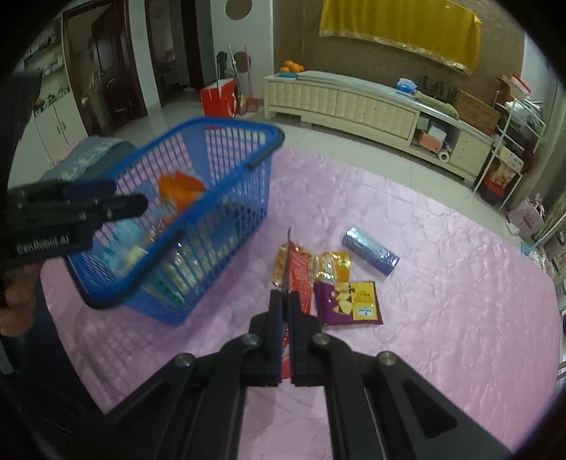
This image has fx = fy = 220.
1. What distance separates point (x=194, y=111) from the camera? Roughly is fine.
approximately 73 inches
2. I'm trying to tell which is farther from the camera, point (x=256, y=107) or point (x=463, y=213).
point (x=256, y=107)
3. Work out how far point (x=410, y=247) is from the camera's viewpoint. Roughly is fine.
approximately 11 inches
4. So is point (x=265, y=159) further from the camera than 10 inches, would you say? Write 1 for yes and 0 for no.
0
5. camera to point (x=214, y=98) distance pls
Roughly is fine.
approximately 50 inches
